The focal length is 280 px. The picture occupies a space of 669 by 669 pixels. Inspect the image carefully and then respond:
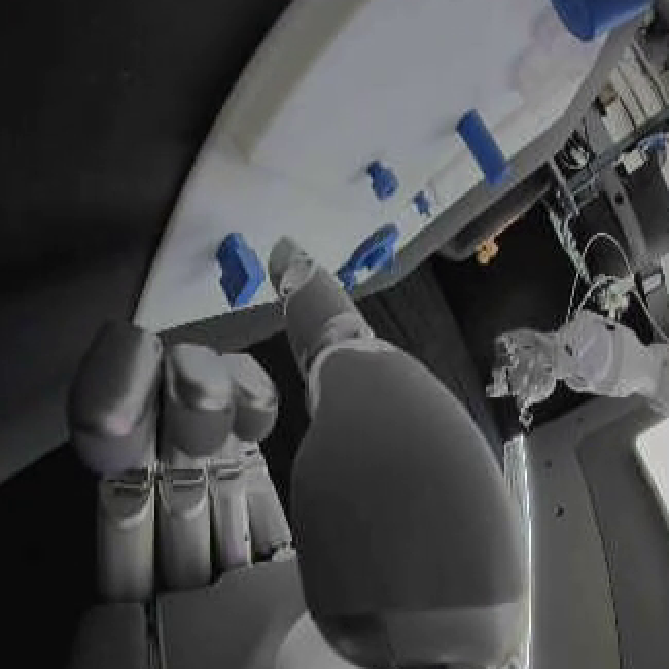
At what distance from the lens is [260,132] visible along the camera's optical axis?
0.261ft

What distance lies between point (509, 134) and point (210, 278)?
303 mm

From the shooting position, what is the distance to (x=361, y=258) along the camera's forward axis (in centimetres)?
28.9

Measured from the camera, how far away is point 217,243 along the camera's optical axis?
0.430 ft

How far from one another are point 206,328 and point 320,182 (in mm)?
146

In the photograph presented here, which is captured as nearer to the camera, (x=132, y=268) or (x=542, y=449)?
(x=132, y=268)

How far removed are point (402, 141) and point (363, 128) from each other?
0.038 meters

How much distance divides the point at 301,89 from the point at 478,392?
301.3 cm

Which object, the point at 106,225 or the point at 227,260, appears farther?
the point at 227,260

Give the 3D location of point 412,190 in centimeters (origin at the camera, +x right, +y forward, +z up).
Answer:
(7.1, 24.0, 10.5)

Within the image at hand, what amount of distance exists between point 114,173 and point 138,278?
5.6 cm

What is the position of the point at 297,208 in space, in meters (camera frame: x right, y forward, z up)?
(-0.020, 0.156, 0.058)

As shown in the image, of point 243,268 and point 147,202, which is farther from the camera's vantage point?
point 243,268

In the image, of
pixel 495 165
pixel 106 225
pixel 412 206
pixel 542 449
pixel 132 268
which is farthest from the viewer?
pixel 542 449

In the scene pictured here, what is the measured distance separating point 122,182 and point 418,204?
0.824 feet

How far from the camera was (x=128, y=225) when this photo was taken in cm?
8.5

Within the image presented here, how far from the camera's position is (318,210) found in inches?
6.86

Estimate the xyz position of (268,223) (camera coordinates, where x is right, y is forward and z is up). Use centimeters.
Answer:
(-3.5, 14.9, 5.0)

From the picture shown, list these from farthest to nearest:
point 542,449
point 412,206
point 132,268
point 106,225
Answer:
point 542,449
point 412,206
point 132,268
point 106,225

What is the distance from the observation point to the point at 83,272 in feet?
0.263

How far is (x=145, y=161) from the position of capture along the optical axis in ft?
0.237

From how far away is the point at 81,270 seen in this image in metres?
0.079

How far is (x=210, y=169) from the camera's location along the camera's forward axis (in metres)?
0.092
